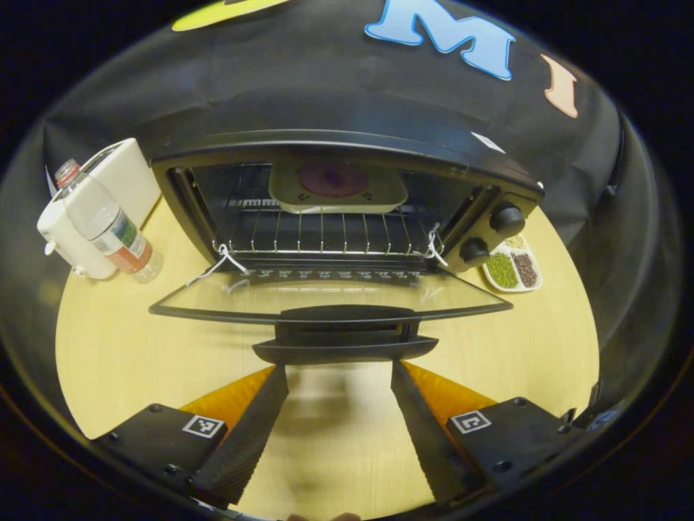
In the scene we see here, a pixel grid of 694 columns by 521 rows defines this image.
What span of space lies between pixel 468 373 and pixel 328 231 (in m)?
0.248

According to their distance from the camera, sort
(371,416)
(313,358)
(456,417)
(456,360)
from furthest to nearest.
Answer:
(456,360) > (371,416) > (313,358) > (456,417)

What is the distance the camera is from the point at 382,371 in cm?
20.7

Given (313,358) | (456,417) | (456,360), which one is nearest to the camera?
(456,417)

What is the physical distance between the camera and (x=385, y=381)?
0.664ft

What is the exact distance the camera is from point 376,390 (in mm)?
196

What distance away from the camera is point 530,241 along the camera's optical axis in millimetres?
374

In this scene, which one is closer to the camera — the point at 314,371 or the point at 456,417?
the point at 456,417

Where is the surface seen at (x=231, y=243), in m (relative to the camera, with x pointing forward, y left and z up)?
(0.225, 0.123, 0.021)

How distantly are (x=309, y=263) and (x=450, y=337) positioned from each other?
191mm

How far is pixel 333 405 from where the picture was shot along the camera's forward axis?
0.181m

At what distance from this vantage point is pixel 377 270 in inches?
10.19

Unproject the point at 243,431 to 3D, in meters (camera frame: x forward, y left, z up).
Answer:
(0.061, 0.040, -0.078)

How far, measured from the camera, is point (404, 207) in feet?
0.871

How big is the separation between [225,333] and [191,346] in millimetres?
45

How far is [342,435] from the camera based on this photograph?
0.163 m

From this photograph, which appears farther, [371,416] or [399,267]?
[399,267]

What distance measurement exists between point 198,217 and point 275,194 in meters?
0.095

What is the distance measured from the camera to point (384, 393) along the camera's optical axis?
0.196 meters

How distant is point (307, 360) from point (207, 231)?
16.1cm

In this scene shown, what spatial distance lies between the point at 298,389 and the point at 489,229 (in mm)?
251

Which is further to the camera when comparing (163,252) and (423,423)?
(163,252)

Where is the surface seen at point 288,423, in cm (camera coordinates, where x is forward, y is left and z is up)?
(16.3, 5.2, -17.6)
